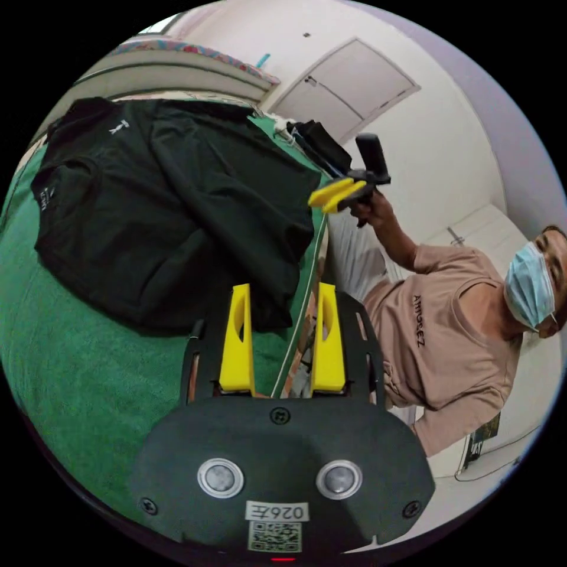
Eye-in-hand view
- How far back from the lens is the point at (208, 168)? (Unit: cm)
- about 26.4 cm
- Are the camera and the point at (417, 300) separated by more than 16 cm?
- yes
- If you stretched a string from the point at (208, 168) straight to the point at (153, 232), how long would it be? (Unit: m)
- about 0.196 m
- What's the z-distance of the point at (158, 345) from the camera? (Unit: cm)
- about 15.4 cm
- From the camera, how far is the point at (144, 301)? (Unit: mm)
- about 147 mm
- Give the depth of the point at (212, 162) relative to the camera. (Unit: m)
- about 0.276 m
